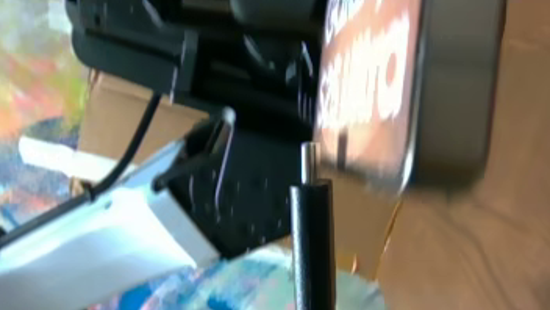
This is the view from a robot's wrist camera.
<question>Give the depth of the surface at (127,71) relative to the camera. [mm] Roughly is fine.</question>
<answer>257 millimetres</answer>
<question>Give me the direct distance from the surface at (96,268) to the charger at (307,238). [mm] Roughly is fine.</question>
<answer>238 millimetres</answer>
<question>What's the length of the vector from the surface at (57,88) to the surface at (127,71), in mm? Roughly is fine.</question>
<answer>730 millimetres</answer>
